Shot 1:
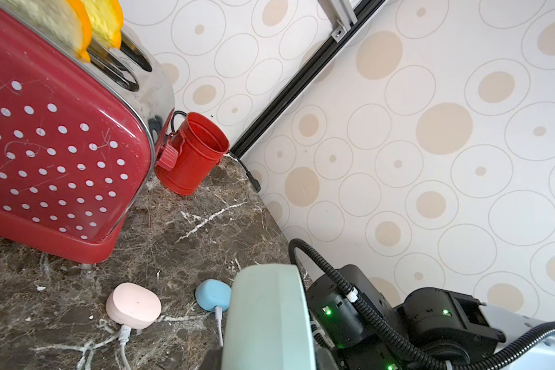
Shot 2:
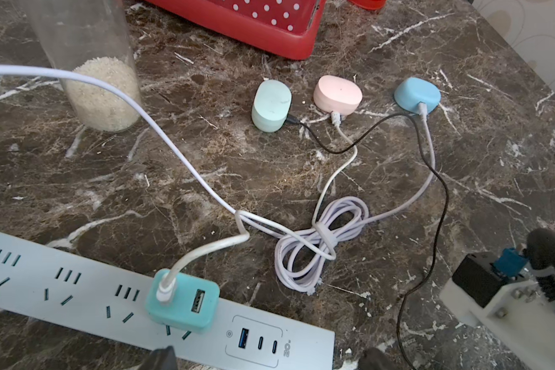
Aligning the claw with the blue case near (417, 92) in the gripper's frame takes 207mm to the right and 45mm up.
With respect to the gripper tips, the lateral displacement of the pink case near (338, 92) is 91mm to the right.
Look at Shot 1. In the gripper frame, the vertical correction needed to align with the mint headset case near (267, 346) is 21mm up.
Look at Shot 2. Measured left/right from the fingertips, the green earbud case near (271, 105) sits 8mm to the right.
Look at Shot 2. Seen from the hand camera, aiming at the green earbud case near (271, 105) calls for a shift up.
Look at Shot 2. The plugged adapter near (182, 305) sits 82mm from the gripper's fingertips.
